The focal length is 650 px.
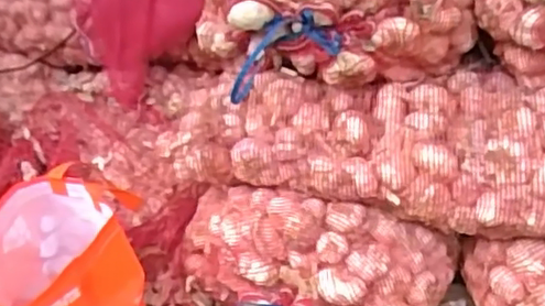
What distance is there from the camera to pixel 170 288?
1010 millimetres

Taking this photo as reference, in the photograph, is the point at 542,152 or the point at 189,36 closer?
the point at 542,152

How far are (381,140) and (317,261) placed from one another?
0.575 ft

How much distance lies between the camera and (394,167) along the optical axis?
79.7cm

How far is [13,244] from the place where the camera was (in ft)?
2.946

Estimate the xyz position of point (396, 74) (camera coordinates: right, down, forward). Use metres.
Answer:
(0.158, -0.099, 0.837)

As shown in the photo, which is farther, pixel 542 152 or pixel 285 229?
pixel 285 229

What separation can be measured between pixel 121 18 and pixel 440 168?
0.620 m

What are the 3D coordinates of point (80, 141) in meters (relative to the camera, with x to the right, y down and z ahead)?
(-0.333, -0.019, 1.152)

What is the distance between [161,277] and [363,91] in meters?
0.442

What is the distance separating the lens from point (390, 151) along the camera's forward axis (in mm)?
801

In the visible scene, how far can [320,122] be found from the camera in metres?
0.837

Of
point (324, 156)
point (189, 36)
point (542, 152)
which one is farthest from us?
point (189, 36)

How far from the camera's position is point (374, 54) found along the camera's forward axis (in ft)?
2.653

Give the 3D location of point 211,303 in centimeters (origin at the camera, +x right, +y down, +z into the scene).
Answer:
(-9.3, 23.2, 99.7)

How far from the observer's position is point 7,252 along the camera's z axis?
2.935ft

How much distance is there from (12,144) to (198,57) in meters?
0.352

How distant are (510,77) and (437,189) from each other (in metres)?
0.176

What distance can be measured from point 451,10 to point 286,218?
1.068ft

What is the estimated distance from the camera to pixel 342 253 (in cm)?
82.8

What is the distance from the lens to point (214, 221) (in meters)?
0.909

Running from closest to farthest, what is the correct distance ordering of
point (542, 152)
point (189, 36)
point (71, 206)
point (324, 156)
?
point (542, 152)
point (324, 156)
point (71, 206)
point (189, 36)
